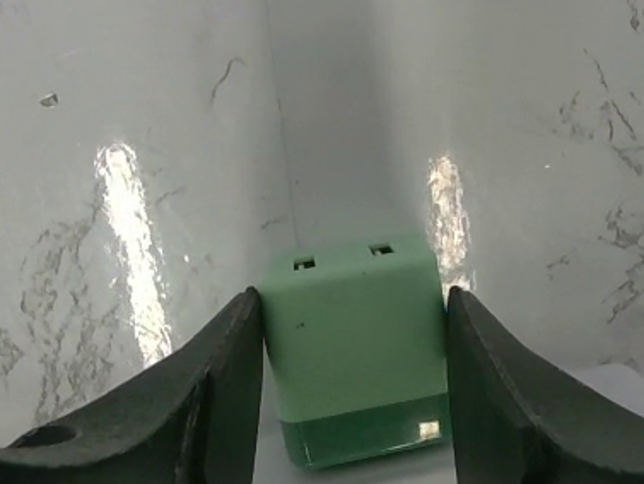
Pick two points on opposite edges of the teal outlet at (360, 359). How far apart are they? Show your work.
Actual size ≈ 4.8 cm
Endpoints: (343, 246), (375, 456)
Size in the image = √((375 − 343)² + (456 − 246)²) = 212 px
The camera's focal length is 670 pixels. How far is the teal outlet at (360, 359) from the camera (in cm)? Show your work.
Depth = focal length × actual size / size in the image = 670 × 4.8 / 212 = 15.2 cm
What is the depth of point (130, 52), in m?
0.152
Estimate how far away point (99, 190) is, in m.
0.159
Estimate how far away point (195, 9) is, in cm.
15.1
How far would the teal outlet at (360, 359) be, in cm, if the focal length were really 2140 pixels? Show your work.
Depth = focal length × actual size / size in the image = 2140 × 4.8 / 212 = 48.5 cm
